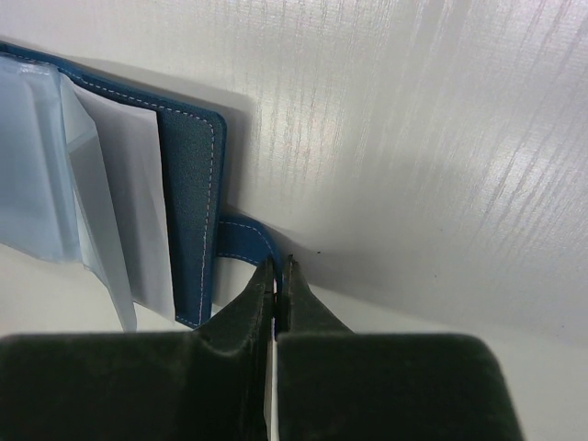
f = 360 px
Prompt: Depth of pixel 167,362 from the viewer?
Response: Roughly 33 mm

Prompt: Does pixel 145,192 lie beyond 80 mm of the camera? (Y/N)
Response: Y

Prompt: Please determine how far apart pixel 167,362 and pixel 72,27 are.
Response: Roughly 145 mm

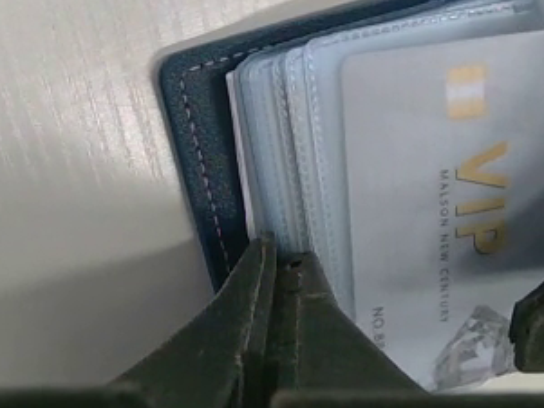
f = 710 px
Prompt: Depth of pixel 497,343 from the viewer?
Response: Roughly 169 mm

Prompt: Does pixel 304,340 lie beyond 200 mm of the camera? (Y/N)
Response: N

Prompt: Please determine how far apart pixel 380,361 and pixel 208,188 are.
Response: Roughly 64 mm

